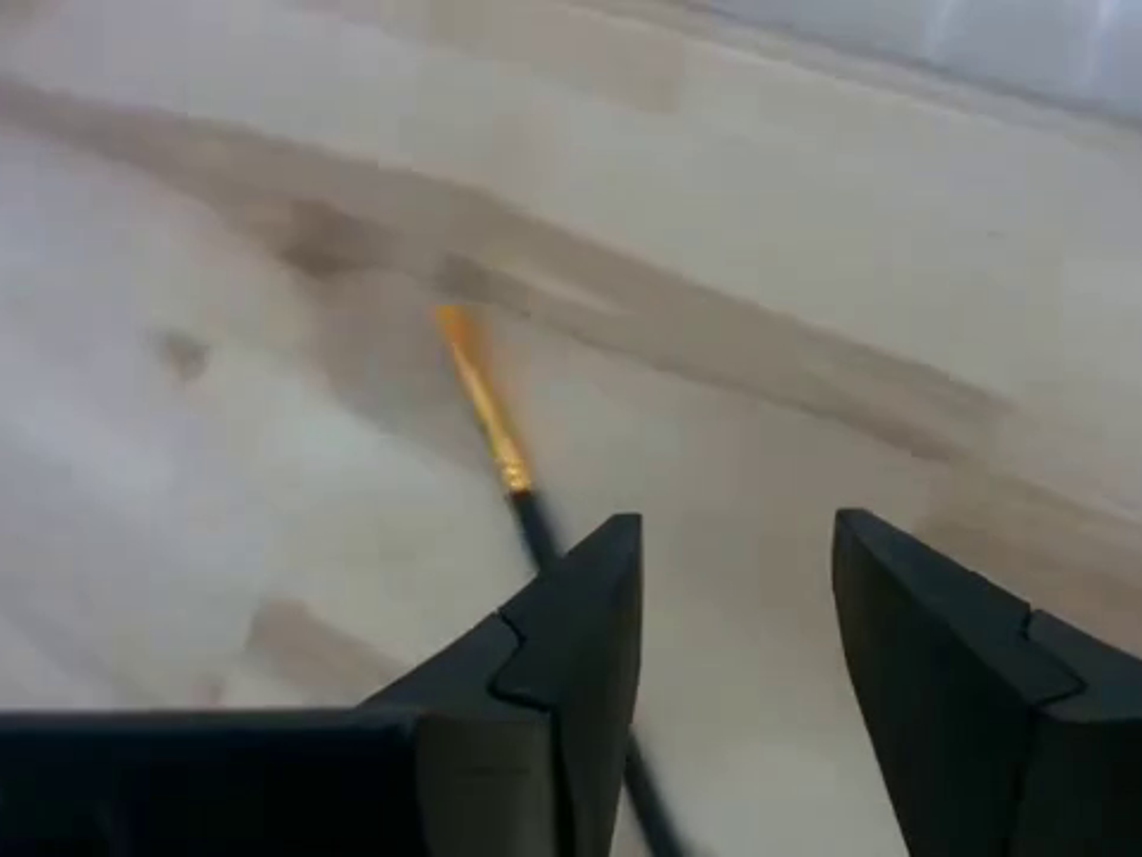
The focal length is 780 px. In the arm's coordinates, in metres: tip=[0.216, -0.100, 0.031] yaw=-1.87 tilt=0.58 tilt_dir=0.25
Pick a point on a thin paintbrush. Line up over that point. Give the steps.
Thin paintbrush: at (653, 820)
Going straight down, the gripper lands at: (809, 549)
Error right in the image ≈ -0.031 m
Error up in the image ≈ -0.055 m
Image right, in the arm's axes = (cos(yaw), sin(yaw)) = (cos(-1.87), sin(-1.87)) = (-0.295, -0.956)
Image up, in the arm's axes = (-sin(yaw), cos(yaw)) = (0.956, -0.295)
Move = error right × image right + error up × image up = -0.031 × (-0.295, -0.956) + (-0.055) × (0.956, -0.295) = (-0.043, 0.046) m
New position = tip + move = (0.216, -0.100) + (-0.043, 0.046) = (0.173, -0.054) m
Length of the move = √((-0.043)² + 0.046²) = 0.063 m
Lined up already (within 0.02 m)? 0.063 ≥ 0.02, so no
